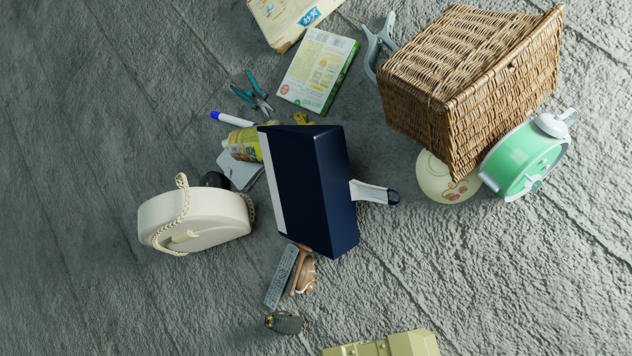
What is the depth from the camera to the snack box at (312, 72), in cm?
97.1
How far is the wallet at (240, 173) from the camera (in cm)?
102.1
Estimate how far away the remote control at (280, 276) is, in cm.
91.6
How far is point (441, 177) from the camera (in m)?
0.731
